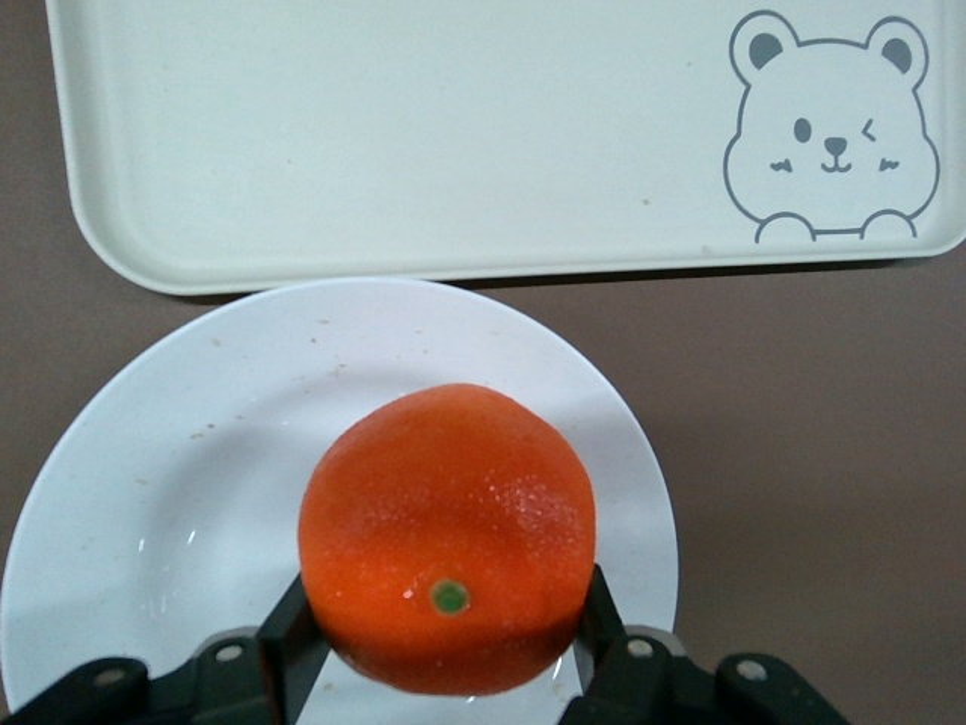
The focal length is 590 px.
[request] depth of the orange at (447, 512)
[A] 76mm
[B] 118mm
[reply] B
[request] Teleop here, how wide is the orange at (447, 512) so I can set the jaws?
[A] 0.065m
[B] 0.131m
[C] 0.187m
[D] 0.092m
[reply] A
